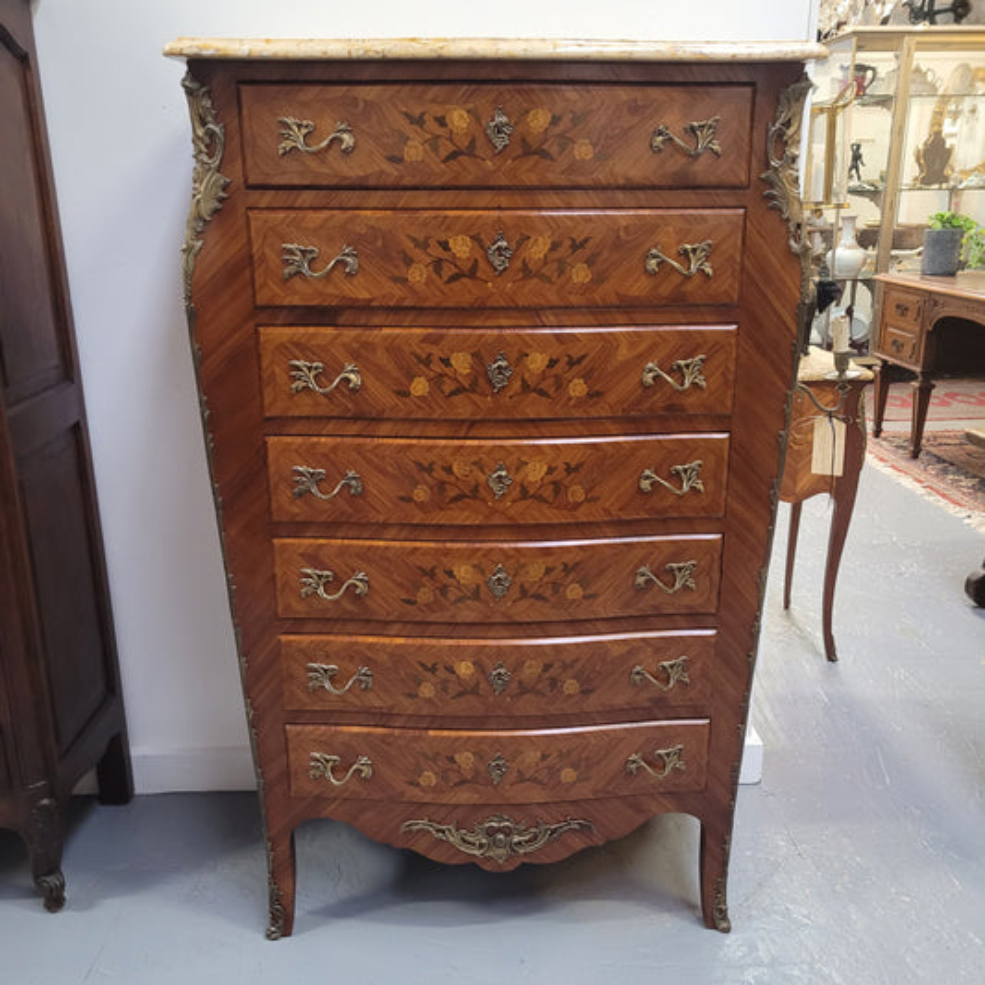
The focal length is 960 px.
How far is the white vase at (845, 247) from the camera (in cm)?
450.6
